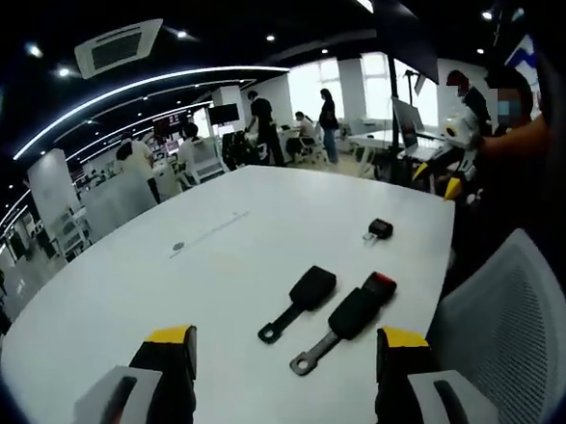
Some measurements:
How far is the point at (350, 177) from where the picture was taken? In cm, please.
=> Approximately 80.9 cm.
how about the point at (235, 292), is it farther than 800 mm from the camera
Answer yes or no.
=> no
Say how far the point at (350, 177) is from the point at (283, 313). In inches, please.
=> Close to 26.1 in.
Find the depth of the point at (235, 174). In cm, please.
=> Close to 112.2 cm.
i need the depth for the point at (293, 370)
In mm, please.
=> Maybe 206 mm.
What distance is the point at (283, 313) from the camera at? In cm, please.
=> Roughly 29.0 cm.
